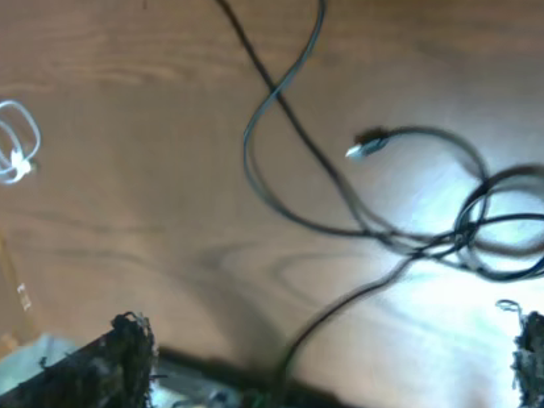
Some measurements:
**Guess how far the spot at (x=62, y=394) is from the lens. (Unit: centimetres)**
7 centimetres

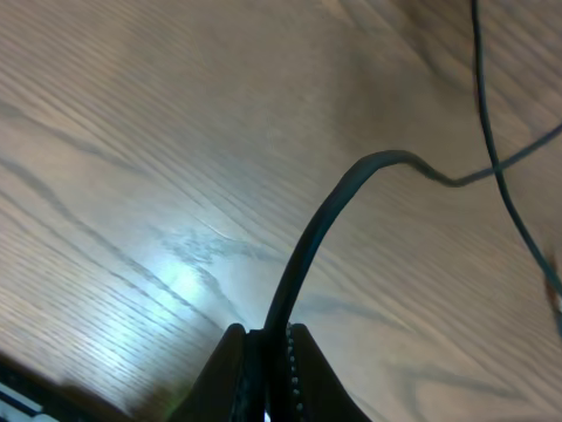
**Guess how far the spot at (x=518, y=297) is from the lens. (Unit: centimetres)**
31 centimetres

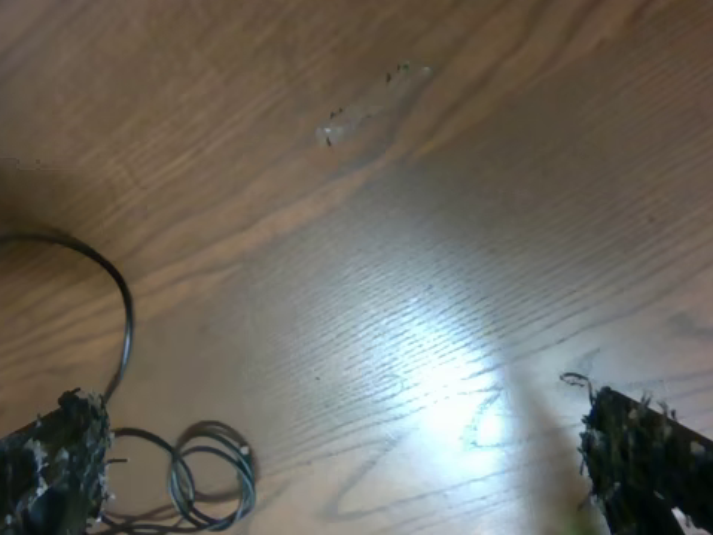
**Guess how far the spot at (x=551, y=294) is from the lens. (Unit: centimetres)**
34 centimetres

